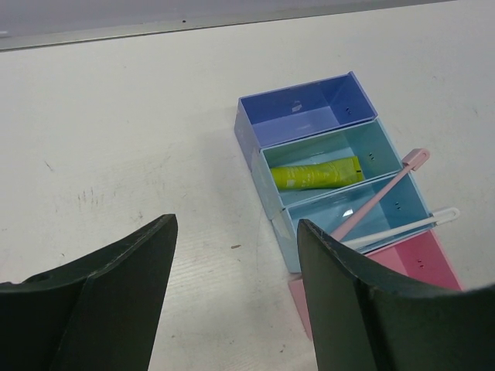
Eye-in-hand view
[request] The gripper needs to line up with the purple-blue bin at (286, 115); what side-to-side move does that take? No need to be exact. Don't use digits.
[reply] right: six centimetres
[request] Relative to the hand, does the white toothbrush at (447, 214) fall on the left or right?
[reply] right
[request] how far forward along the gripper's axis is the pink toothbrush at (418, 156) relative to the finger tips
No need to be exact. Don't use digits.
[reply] eighteen centimetres
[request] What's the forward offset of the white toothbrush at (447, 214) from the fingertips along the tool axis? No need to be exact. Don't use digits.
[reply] twelve centimetres
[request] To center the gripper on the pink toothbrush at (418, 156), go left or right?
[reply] right
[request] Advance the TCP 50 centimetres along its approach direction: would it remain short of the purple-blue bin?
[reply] no
